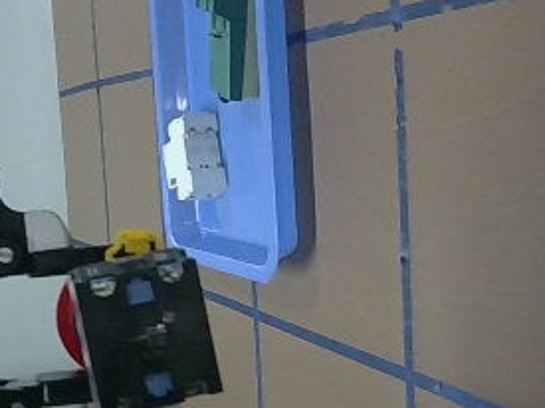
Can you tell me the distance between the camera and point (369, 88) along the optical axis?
0.646 m

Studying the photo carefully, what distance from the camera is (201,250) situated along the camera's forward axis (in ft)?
2.914

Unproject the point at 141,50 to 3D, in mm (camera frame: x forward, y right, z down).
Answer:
(1065, -152, -179)

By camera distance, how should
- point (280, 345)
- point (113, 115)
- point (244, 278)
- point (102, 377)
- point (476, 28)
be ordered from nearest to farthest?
point (102, 377) → point (476, 28) → point (280, 345) → point (244, 278) → point (113, 115)

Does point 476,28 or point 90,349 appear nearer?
point 90,349

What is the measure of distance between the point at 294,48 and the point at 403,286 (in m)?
0.216

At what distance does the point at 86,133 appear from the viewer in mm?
1320

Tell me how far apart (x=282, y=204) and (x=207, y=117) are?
0.183m

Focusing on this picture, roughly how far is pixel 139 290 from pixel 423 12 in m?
0.412

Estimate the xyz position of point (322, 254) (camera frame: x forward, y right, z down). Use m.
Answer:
(0.723, 0.038, 0.039)

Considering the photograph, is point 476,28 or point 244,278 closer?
point 476,28

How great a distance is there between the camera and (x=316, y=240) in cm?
73.1

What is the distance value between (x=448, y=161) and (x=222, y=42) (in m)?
0.276

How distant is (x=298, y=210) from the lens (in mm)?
756

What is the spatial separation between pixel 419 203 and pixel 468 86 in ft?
0.289

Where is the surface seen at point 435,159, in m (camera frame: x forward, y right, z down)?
(0.587, 0.099, -0.027)

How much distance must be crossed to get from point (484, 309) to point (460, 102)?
4.83 inches

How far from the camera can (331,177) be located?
701mm

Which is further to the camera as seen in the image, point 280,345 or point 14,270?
point 280,345

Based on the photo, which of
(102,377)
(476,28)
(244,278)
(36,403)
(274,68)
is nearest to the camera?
(102,377)

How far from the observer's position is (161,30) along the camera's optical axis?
947mm

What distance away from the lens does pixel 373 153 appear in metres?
0.648

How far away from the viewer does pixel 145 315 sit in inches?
8.51
